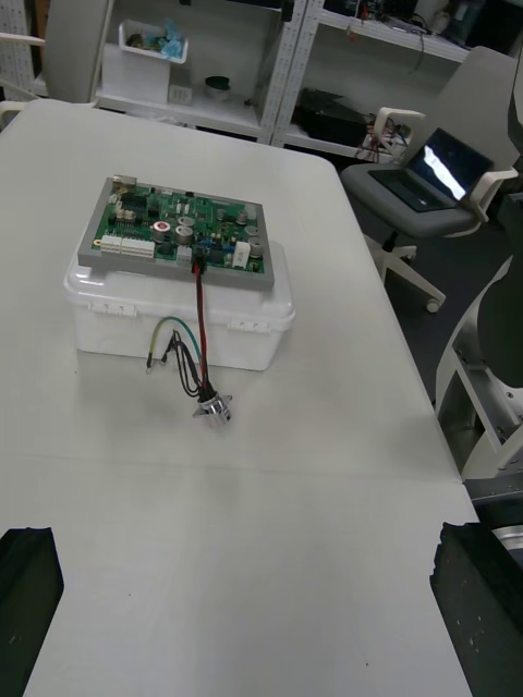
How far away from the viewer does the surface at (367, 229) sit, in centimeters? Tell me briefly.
The depth of the surface at (367, 229) is 200.2 cm.
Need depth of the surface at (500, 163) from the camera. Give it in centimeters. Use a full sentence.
Seen from the camera, the surface at (500, 163) lies at a depth of 154.9 cm.
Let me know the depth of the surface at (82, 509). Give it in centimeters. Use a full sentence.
From the viewpoint of this photo, the surface at (82, 509) is 39.0 cm away.
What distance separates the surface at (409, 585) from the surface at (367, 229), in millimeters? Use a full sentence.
The actual distance between the surface at (409, 585) and the surface at (367, 229) is close to 1812 mm.
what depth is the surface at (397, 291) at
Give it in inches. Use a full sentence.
In camera coordinates, the surface at (397, 291) has a depth of 78.9 in.
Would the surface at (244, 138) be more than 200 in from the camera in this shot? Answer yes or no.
no
